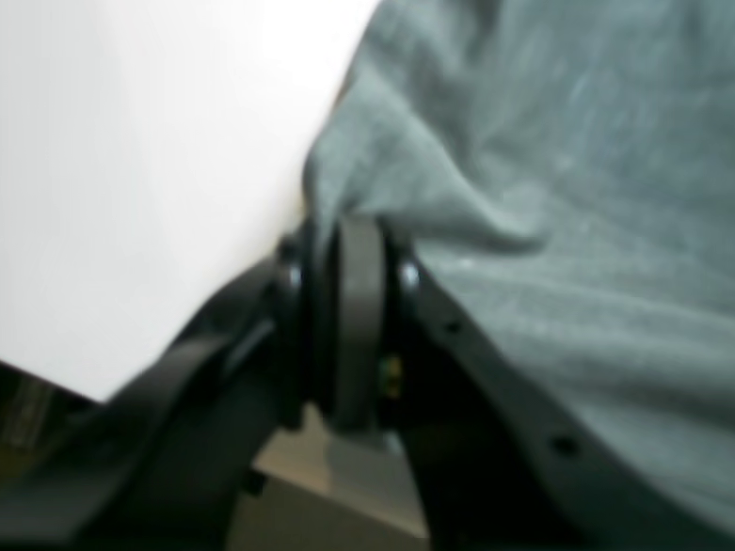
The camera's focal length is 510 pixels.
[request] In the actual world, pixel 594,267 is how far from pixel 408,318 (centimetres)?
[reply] 9.3 centimetres
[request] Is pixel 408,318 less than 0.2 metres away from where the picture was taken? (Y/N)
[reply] Y
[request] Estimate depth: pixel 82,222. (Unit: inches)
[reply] 6.4 inches
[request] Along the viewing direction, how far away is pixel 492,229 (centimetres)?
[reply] 15.4 centimetres
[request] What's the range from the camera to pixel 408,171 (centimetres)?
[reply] 15.5 centimetres
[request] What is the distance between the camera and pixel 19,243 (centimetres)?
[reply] 16.2 centimetres
